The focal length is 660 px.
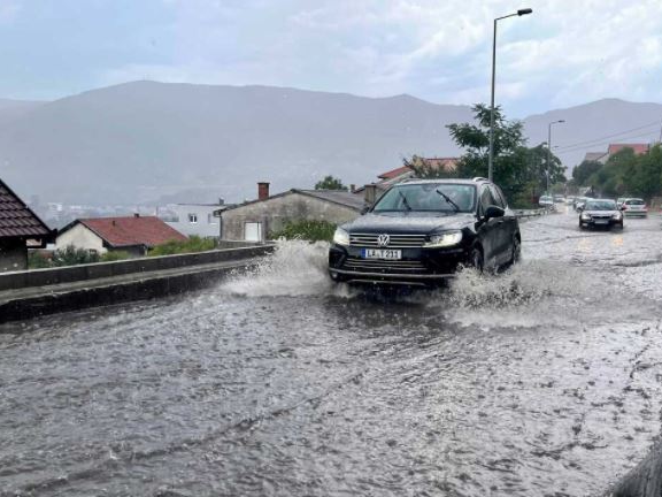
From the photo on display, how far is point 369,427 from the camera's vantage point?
395 centimetres

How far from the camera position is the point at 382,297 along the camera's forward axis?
360 inches

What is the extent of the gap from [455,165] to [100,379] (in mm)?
42624

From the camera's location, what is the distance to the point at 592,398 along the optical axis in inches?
179

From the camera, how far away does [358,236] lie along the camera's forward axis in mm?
8635

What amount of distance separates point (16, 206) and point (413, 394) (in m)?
14.1

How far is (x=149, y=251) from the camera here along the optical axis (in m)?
69.3

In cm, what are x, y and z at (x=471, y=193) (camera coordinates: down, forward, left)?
(-83, 994, -215)

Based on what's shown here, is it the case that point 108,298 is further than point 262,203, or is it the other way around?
point 262,203

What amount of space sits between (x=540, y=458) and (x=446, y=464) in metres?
0.52

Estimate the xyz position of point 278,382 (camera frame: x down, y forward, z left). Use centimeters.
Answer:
(100, 489, 39)

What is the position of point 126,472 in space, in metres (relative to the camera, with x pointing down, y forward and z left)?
(1.11, 3.28, 1.01)

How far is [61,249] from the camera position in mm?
64596

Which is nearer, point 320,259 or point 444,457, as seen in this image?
point 444,457

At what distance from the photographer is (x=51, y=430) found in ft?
12.6

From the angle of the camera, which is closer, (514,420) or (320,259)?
(514,420)

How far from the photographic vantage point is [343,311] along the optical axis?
8077 mm

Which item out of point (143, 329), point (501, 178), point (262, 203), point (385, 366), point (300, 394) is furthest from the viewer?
point (262, 203)

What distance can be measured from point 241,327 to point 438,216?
344cm

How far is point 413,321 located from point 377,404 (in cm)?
312

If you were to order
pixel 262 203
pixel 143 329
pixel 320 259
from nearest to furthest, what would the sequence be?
pixel 143 329 < pixel 320 259 < pixel 262 203

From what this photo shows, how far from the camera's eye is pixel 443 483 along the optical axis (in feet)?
10.4

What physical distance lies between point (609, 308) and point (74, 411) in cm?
655
